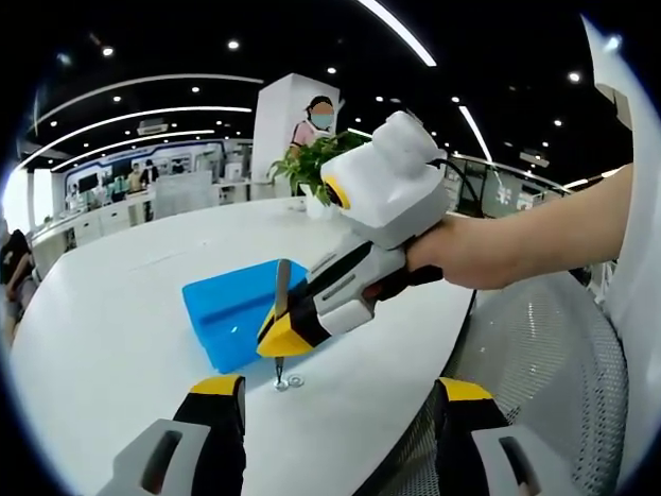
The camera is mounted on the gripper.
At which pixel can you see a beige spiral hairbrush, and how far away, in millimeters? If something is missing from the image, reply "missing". missing
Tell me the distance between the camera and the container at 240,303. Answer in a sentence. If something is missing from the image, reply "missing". The container at 240,303 appears at a camera distance of 296 mm.
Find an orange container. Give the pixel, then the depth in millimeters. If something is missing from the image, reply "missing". missing
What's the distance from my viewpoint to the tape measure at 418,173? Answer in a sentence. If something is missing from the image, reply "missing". missing
